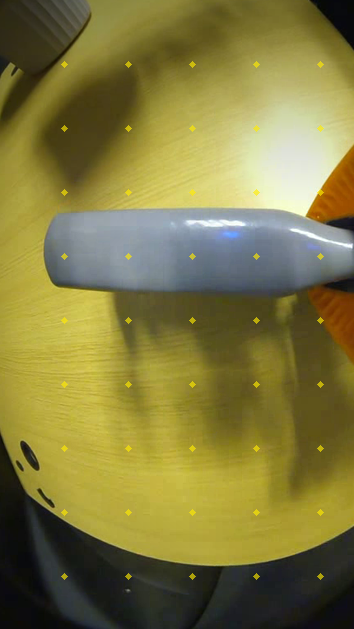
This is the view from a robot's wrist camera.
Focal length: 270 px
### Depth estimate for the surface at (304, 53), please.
roughly 4.4 in

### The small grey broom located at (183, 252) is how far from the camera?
roughly 3.7 in

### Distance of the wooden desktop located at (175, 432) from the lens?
roughly 7.1 in

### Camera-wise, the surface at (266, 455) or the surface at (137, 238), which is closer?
the surface at (137, 238)

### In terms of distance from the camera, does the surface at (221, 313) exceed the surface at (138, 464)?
no

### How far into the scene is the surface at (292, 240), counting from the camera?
roughly 3.4 in

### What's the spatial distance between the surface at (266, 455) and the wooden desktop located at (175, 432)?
roughly 3.1 in

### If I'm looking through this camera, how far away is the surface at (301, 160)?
roughly 5.2 in

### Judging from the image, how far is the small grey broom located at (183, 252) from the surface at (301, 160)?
roughly 4.9 in

